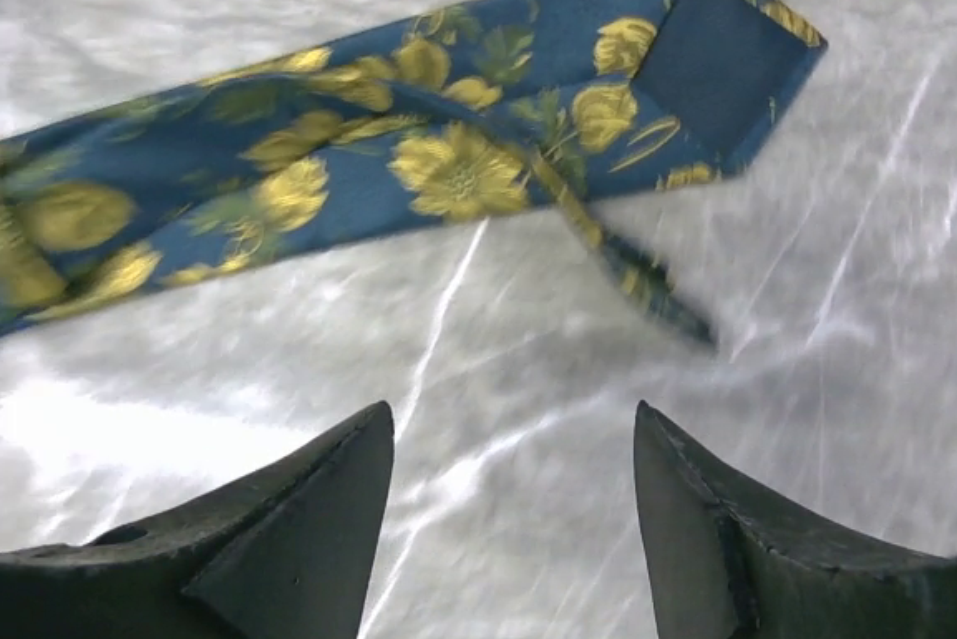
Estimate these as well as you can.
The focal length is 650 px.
| lens-to-fabric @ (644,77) distance | 202 millimeters |
| the fabric side relative to gripper (left/right) | Right |
